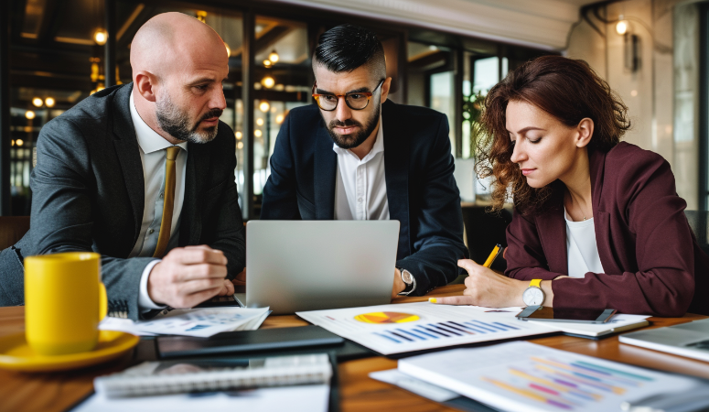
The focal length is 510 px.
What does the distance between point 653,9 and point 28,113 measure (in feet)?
20.3

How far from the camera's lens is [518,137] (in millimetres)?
1558

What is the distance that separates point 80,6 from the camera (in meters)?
3.87

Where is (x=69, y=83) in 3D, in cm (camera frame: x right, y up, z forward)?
(-218, 93, 390)

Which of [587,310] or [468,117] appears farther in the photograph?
[468,117]

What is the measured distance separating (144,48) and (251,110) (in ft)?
9.80

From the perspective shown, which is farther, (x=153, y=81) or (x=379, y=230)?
(x=153, y=81)

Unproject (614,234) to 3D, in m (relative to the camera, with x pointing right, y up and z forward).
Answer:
(0.68, -0.08, 1.34)

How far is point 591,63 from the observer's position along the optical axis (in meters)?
6.24

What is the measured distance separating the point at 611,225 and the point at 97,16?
13.0ft

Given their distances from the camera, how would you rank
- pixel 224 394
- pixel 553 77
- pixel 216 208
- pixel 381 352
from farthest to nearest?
pixel 216 208, pixel 553 77, pixel 381 352, pixel 224 394

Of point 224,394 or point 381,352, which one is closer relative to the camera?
point 224,394

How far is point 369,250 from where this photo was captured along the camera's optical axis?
1.08 meters

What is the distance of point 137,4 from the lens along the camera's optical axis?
13.0 feet

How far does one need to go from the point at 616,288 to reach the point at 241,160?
12.8ft

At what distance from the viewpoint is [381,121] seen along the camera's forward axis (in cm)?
202

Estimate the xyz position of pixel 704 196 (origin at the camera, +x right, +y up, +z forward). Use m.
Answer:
(3.82, 0.10, 5.56)

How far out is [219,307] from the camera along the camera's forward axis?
107 centimetres

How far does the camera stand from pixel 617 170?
1354 mm

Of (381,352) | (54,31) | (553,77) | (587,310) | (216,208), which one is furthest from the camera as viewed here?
(54,31)

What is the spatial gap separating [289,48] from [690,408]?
4.84 metres

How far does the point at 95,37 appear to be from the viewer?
12.9 ft

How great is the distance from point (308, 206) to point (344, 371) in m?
1.29
